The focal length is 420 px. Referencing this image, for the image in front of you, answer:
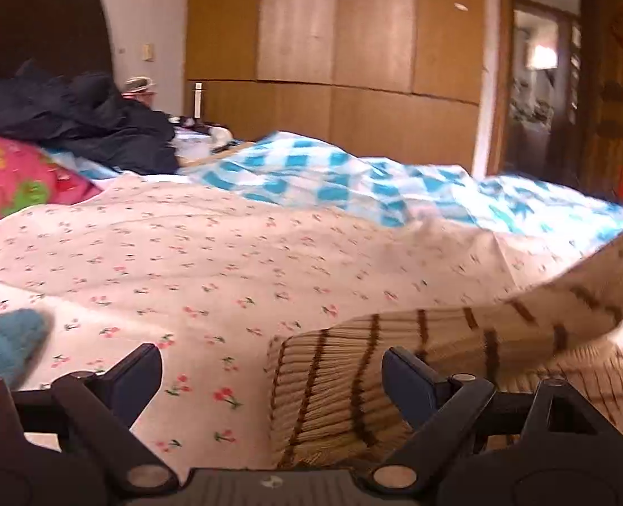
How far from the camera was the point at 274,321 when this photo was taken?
1.049 feet

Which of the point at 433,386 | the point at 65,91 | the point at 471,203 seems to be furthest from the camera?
the point at 471,203

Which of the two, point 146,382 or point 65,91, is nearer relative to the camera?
point 146,382

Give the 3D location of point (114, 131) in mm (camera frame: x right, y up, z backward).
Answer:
(-364, 229, -698)

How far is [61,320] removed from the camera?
10.87 inches

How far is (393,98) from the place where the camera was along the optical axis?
2138mm

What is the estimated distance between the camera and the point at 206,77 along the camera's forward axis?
218.5 centimetres

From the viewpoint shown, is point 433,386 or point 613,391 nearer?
point 433,386

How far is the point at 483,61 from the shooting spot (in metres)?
2.03

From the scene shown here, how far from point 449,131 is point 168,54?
1.58 metres

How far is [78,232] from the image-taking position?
0.45 meters

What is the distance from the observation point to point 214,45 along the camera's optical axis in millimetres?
2112

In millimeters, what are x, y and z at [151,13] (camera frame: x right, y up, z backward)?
(-746, 1161, -1674)

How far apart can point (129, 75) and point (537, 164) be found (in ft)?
13.65

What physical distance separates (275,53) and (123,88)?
0.97m

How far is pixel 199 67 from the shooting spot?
2.17 metres

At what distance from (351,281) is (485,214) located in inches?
15.36
